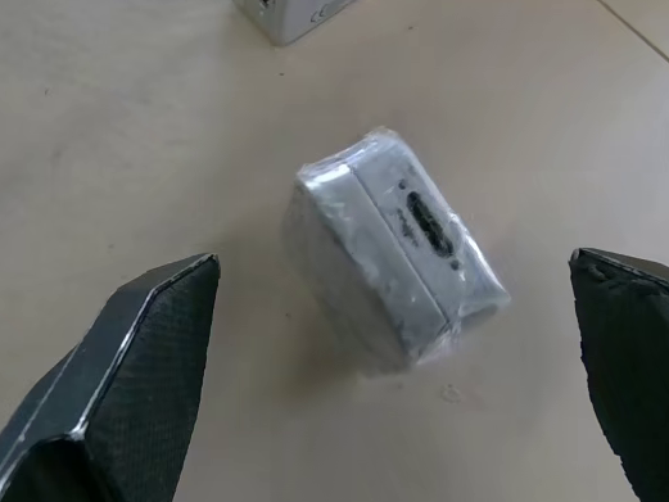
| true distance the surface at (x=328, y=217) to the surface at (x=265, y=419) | 4 cm |
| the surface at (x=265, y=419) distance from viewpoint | 11 cm |
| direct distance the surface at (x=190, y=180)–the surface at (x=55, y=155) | 3 cm |
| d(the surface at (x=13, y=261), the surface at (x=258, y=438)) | 7 cm |
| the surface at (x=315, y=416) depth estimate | 11 cm |
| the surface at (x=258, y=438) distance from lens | 10 cm |
